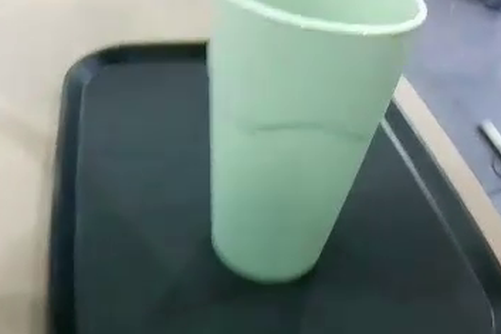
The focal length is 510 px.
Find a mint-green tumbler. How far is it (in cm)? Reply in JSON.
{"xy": [312, 29], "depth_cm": 15.8}
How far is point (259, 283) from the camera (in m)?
0.281
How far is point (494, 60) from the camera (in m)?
2.486
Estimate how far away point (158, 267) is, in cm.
28.2
